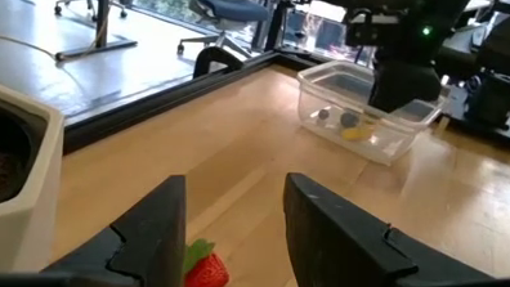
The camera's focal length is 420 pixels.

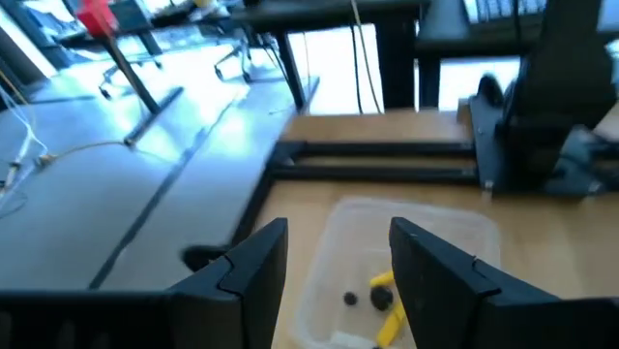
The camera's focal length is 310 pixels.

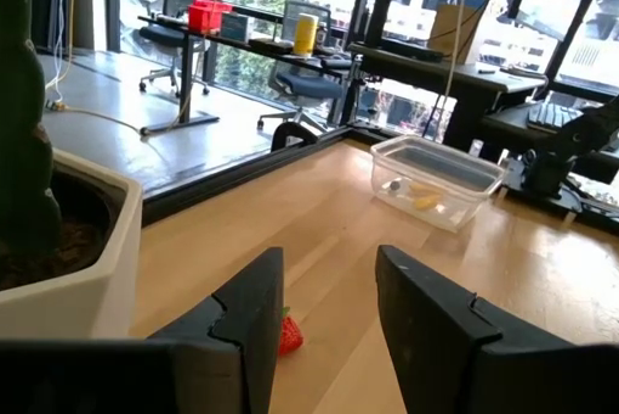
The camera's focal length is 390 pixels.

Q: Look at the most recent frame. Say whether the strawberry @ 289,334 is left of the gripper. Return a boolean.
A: true
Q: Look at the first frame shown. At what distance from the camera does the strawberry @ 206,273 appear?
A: 291 mm
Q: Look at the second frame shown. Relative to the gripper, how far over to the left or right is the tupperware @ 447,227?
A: 140 mm to the right
